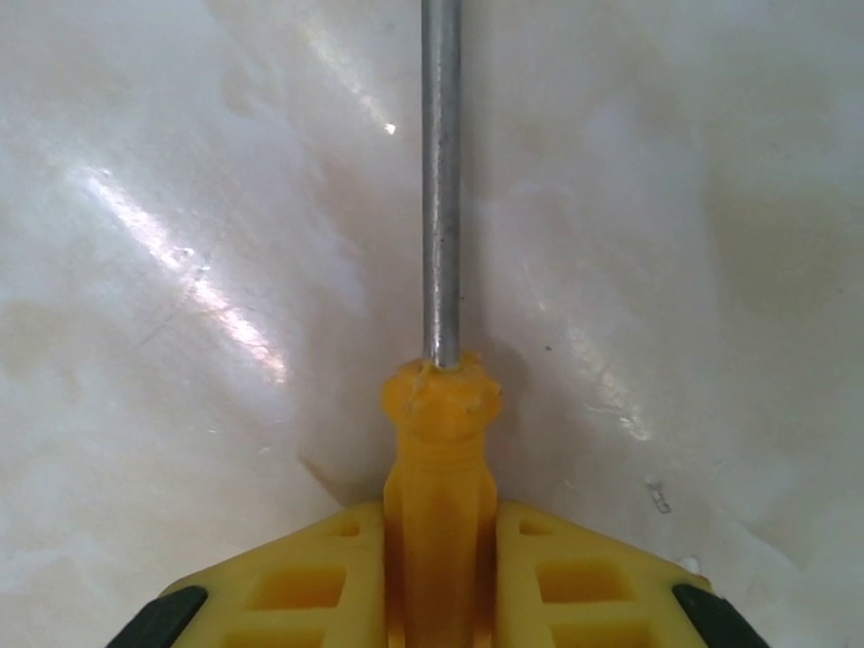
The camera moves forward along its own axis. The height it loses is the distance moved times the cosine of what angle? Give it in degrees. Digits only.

14

